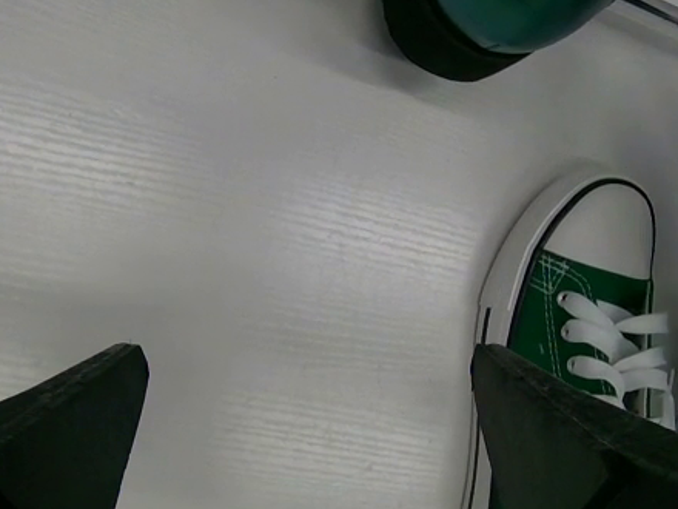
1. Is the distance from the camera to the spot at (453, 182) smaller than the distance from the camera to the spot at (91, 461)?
no
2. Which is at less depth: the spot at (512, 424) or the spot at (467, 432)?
the spot at (512, 424)
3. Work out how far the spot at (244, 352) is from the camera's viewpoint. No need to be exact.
30 cm
